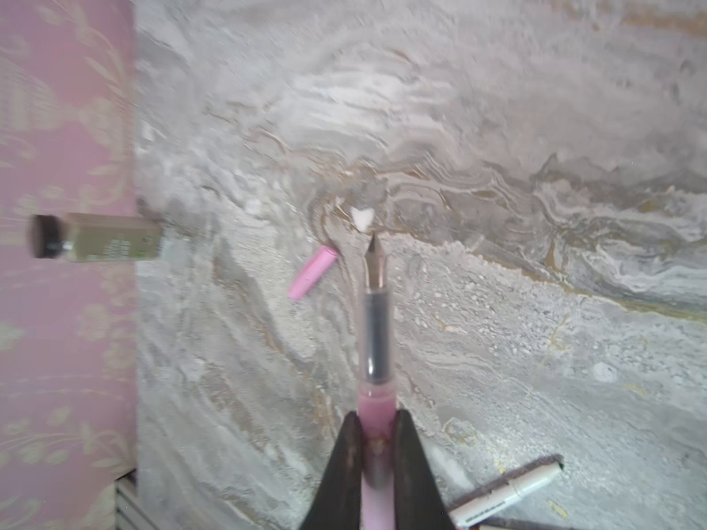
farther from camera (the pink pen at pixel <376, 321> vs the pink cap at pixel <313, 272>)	pink cap
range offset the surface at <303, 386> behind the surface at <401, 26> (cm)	7
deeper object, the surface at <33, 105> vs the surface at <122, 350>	surface at <122, 350>
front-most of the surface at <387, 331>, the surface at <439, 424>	surface at <387, 331>
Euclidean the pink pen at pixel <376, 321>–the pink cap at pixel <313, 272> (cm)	18
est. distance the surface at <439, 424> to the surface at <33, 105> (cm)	59
